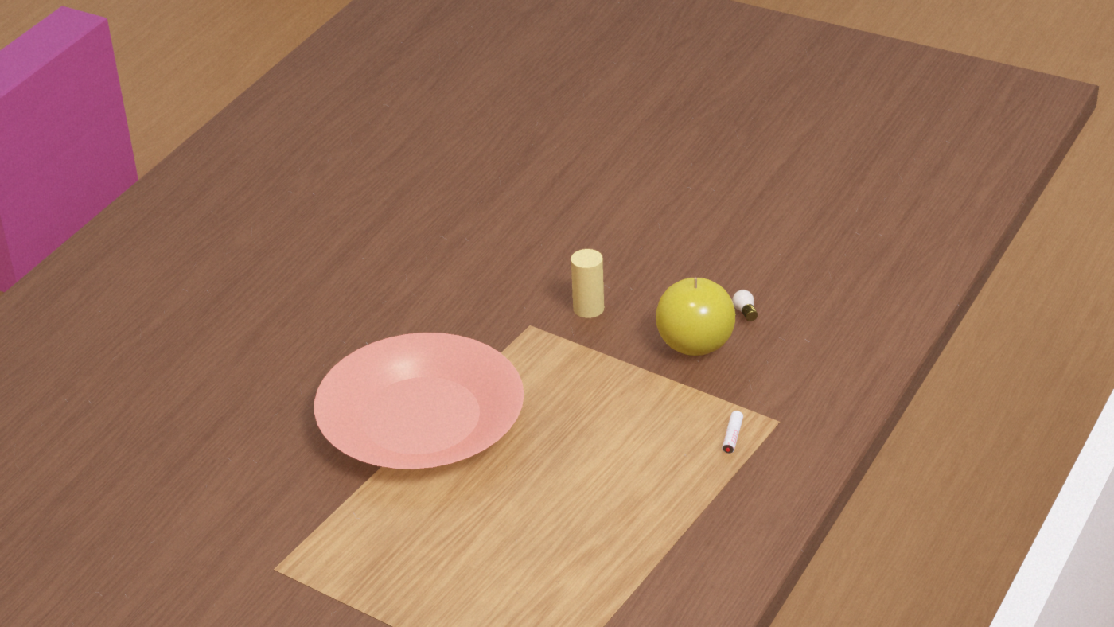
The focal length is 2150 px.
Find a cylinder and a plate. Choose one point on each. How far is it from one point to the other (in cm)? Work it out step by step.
Cylinder: at (587, 283), depth: about 193.6 cm
Plate: at (418, 400), depth: about 187.0 cm
Gap across the image: about 18.0 cm
Depth gap = 193.6 - 187.0 = 6.6 cm
Straight-line distance = sqrt(gap across the image^2 + depth gap^2) = sqrt(18.0^2 + 6.6^2) = 19.2 cm
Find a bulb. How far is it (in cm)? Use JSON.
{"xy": [745, 305], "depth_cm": 194.2}
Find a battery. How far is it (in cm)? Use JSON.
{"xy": [732, 432], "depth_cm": 181.1}
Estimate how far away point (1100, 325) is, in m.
3.31
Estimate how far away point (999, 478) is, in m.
3.05
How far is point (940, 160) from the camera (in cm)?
213.7
